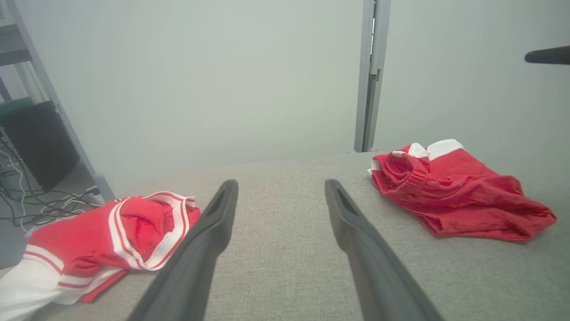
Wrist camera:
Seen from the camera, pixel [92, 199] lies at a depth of 1086 mm.
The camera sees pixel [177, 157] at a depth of 751 mm.
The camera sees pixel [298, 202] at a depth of 315 mm.
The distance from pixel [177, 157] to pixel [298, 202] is 584 mm.
